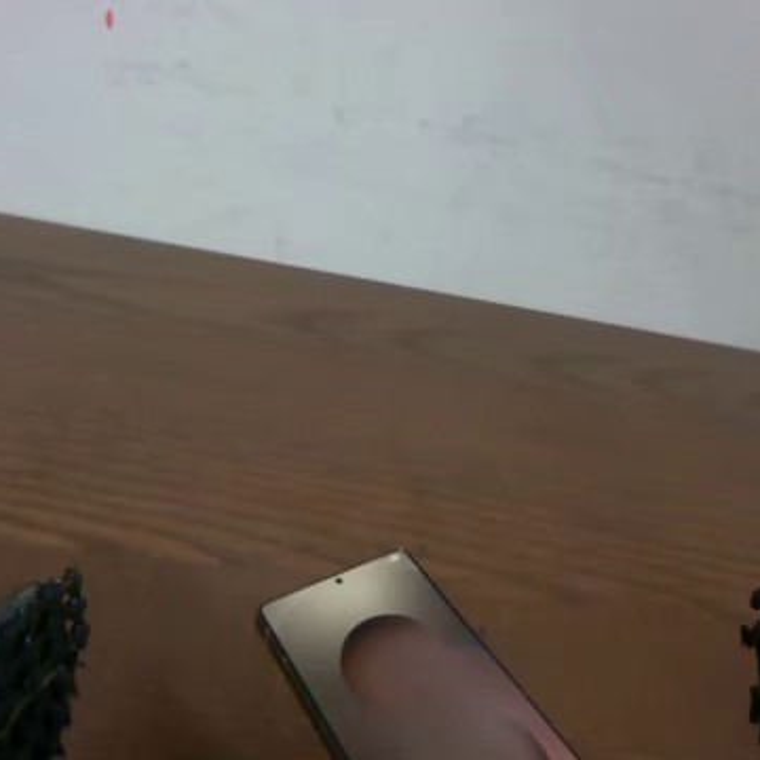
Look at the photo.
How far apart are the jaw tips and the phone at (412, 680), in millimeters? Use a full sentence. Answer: Measured from the fingertips, the phone at (412, 680) is 193 millimeters away.
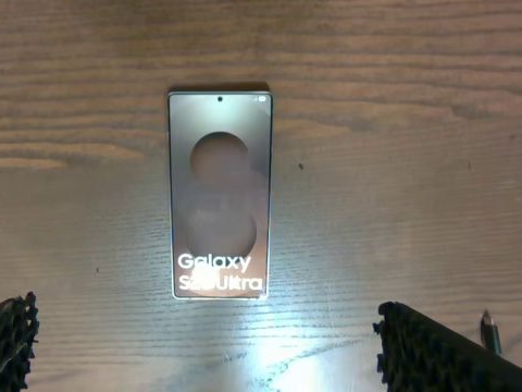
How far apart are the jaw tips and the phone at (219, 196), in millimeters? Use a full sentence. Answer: Measured from the fingertips, the phone at (219, 196) is 180 millimeters away.
